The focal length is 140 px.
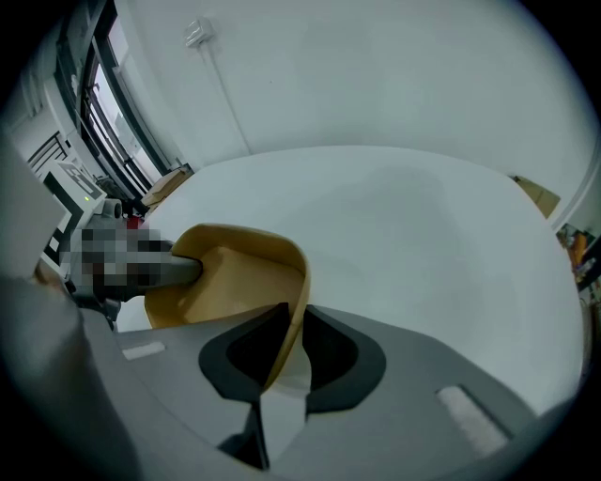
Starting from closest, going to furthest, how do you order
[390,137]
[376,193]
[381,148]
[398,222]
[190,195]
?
[398,222] → [376,193] → [381,148] → [390,137] → [190,195]

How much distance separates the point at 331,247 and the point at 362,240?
0.117ft

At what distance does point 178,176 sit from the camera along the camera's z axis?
52.4cm

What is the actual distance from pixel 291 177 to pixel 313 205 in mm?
107

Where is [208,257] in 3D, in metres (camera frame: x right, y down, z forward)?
(-0.116, 0.027, 0.161)

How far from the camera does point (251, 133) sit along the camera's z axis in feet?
1.39

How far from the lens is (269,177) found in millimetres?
300

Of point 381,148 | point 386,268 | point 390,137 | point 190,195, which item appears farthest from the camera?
point 190,195

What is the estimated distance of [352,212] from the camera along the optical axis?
0.18m

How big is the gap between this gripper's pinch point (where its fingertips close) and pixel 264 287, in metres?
0.04

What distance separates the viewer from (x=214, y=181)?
385 mm

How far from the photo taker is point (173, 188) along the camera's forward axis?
1.656 ft

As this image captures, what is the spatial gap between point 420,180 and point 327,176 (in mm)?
165

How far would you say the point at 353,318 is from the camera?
77mm

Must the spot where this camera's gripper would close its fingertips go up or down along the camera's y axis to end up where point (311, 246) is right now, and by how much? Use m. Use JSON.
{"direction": "up", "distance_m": 0.042}

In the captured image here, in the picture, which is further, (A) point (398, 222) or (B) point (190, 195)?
(B) point (190, 195)

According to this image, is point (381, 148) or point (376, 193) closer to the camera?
point (376, 193)

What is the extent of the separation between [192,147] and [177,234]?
50.0cm

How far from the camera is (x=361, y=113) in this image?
0.977ft

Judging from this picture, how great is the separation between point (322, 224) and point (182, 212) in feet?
1.26

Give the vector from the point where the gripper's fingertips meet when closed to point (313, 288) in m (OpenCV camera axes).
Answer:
(0.021, -0.001, 0.030)

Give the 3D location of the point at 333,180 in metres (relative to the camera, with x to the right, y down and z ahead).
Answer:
(0.060, -0.098, 0.235)

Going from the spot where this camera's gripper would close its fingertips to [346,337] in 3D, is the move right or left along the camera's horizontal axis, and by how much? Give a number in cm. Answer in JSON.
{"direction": "right", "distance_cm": 3.0}

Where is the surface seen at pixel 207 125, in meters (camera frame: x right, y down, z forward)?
(-0.359, -0.433, 0.408)

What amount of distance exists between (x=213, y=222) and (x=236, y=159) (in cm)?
35.2

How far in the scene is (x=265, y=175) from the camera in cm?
31.3

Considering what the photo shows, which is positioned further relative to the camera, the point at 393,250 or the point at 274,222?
the point at 274,222
